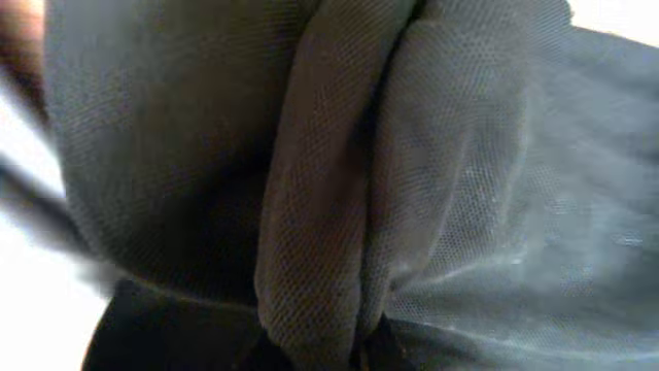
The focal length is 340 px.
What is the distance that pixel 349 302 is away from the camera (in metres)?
0.069

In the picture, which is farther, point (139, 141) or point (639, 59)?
point (639, 59)

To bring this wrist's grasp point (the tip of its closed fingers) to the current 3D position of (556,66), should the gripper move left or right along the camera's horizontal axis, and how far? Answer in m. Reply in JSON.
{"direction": "right", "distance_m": 0.083}

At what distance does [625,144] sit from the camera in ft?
0.441

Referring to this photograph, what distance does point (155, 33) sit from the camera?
8.9cm

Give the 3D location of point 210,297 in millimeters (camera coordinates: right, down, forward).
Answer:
(-39, 36, 109)

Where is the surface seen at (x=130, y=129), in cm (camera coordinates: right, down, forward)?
(-5.7, -1.6, 9.4)

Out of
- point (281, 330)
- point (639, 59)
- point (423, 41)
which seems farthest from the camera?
point (639, 59)

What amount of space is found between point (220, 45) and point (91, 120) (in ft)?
0.137

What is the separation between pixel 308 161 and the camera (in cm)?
7.6

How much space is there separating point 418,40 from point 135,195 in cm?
9.1

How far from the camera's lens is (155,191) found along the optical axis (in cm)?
9.8

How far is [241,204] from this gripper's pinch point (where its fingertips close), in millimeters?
41

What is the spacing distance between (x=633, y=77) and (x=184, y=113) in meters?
0.157

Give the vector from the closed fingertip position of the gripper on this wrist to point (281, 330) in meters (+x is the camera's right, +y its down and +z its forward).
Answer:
(-0.009, -0.005, -0.028)

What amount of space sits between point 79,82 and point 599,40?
0.168m

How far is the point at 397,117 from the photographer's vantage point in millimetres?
89

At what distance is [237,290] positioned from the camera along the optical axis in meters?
0.111

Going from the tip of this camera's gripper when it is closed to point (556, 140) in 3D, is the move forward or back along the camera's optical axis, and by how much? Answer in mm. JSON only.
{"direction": "forward", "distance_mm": 38}

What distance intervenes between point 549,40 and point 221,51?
110mm

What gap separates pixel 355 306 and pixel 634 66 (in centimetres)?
13.4

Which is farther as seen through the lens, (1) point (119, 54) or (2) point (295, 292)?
(1) point (119, 54)

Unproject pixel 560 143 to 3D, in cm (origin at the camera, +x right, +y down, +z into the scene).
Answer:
(9.3, -1.7, 13.5)

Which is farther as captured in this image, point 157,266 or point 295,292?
point 157,266

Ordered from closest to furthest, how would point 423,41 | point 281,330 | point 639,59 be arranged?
point 281,330
point 423,41
point 639,59

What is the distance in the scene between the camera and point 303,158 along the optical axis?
75mm

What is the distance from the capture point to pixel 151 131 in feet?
0.312
